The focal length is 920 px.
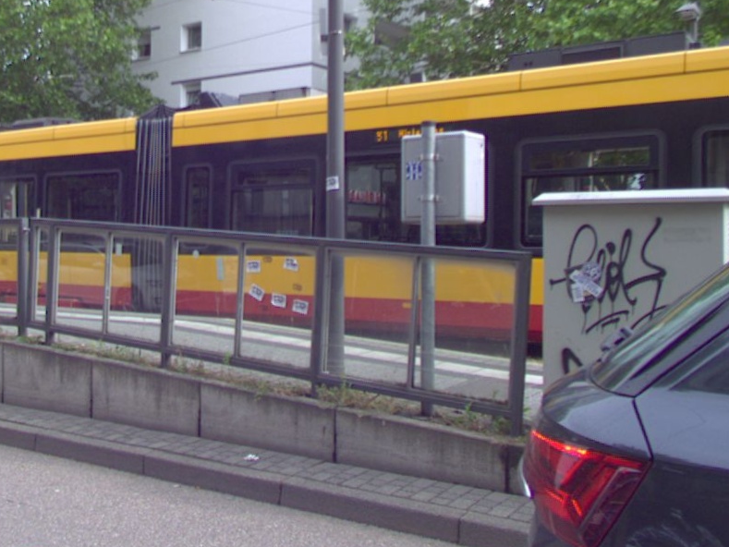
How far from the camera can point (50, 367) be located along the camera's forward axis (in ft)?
21.4

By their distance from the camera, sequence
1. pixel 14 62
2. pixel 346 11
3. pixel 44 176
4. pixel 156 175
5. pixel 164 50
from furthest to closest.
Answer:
pixel 164 50
pixel 14 62
pixel 44 176
pixel 156 175
pixel 346 11

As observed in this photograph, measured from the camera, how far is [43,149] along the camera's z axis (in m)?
14.9

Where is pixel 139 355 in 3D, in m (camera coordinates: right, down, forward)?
(-1.58, 0.58, 6.43)

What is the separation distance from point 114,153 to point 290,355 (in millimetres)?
8434

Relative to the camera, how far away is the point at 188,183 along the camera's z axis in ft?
44.2

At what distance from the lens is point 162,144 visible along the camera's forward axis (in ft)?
44.9

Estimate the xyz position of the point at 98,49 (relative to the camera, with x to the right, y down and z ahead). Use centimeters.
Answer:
(-992, -827, 3353)

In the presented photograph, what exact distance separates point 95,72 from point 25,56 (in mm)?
4473

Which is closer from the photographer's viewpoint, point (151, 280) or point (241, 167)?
point (241, 167)

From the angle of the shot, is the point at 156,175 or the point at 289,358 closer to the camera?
the point at 289,358

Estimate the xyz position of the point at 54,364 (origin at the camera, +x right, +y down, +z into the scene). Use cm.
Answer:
(-224, 67, 651)

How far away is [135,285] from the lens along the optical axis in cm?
1399

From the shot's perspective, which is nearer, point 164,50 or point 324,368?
point 324,368

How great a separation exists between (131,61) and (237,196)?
33969 millimetres

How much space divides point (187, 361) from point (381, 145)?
6292 mm

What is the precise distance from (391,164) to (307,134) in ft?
6.78

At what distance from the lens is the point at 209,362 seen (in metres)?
6.16

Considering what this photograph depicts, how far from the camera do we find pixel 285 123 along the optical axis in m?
12.6

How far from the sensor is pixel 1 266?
15.4m

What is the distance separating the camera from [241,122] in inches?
510

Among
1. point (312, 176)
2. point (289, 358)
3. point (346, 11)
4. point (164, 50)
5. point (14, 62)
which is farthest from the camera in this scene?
point (164, 50)

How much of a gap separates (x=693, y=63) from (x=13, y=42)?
95.2ft
